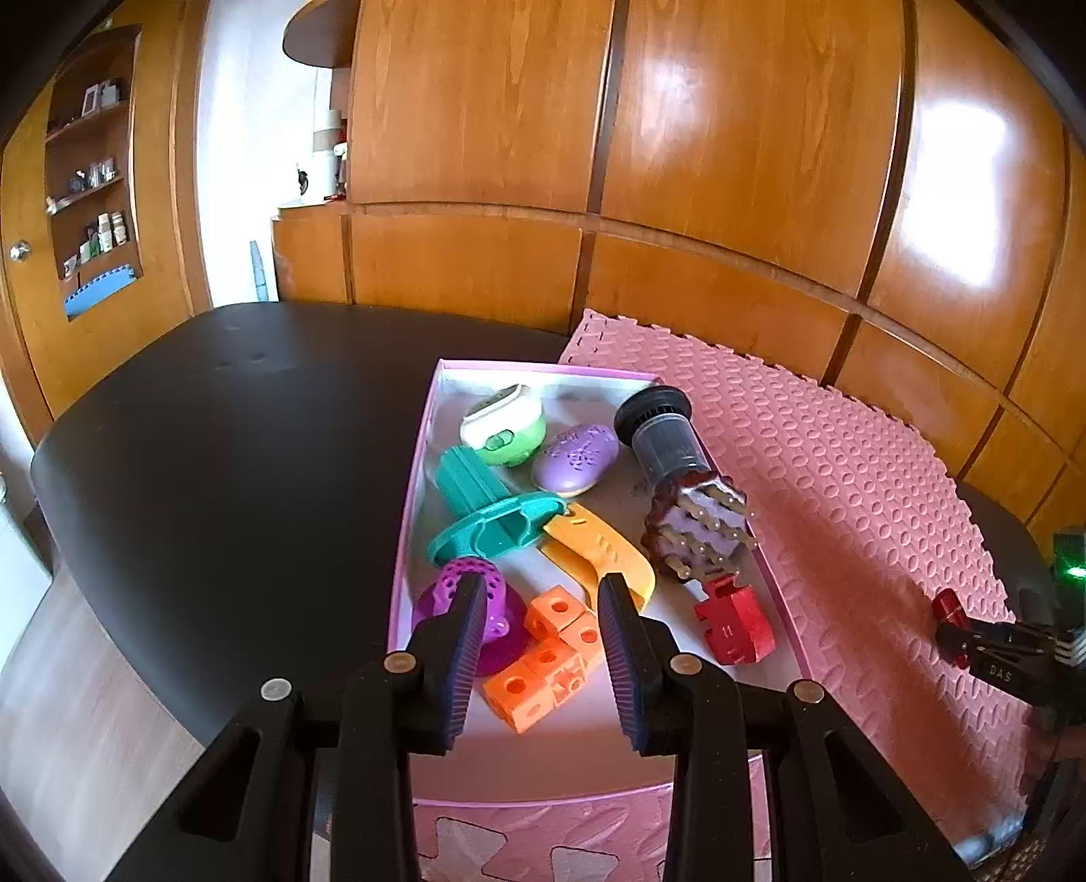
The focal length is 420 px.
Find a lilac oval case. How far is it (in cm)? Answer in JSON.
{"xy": [575, 458], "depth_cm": 24.8}
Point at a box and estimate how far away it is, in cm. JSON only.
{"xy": [418, 475], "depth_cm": 23.1}
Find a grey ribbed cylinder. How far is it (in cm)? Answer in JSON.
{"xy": [662, 435], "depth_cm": 25.9}
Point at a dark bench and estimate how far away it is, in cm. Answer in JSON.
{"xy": [225, 442], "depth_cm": 31.5}
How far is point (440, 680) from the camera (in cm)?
7.3
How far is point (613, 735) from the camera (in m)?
0.156
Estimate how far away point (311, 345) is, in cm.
47.3
